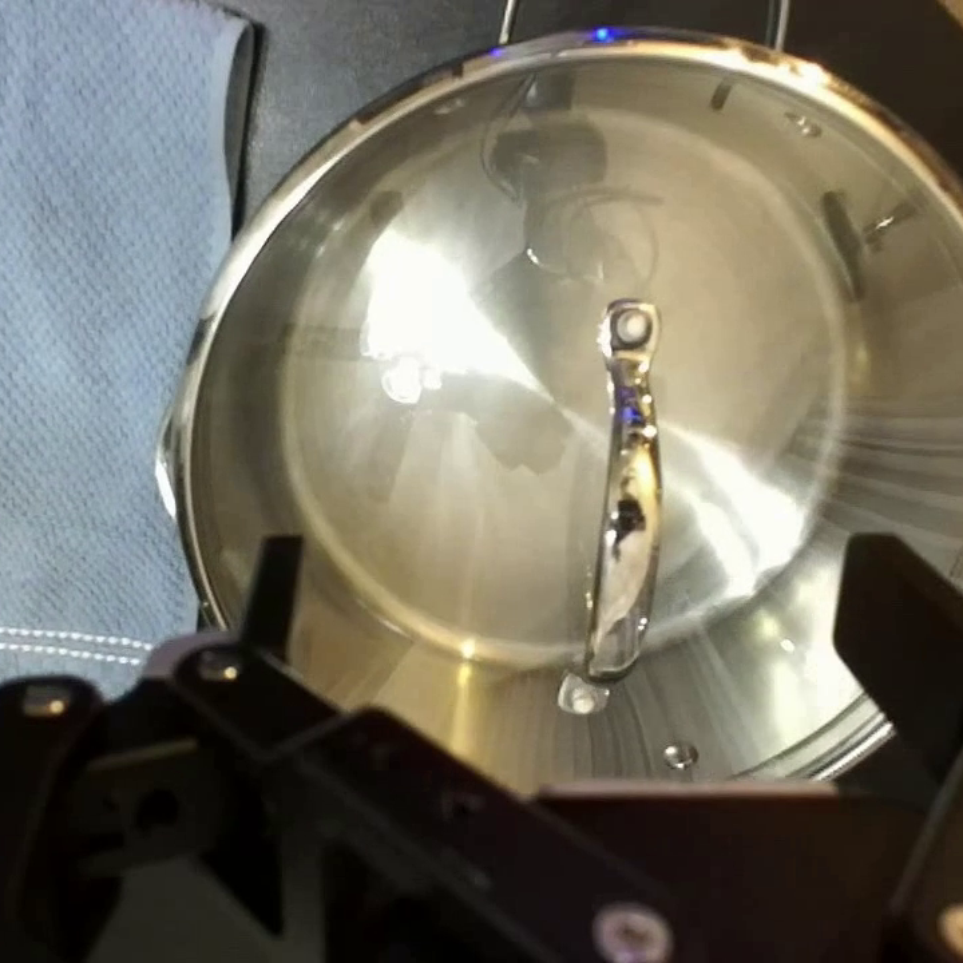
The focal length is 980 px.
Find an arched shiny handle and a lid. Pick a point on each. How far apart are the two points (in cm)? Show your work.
Arched shiny handle: pixel (630, 537), depth ≈ 23.6 cm
Lid: pixel (618, 352), depth ≈ 24.9 cm
Gap in the image plane ≈ 4.6 cm
Depth gap = 24.9 - 23.6 = 1.3 cm
Distance = √(gap in the image plane² + depth gap²) = √(4.6² + 1.3²) = 4.8 cm
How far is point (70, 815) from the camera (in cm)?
9.9
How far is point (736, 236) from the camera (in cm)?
36.6
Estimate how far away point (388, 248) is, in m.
0.379
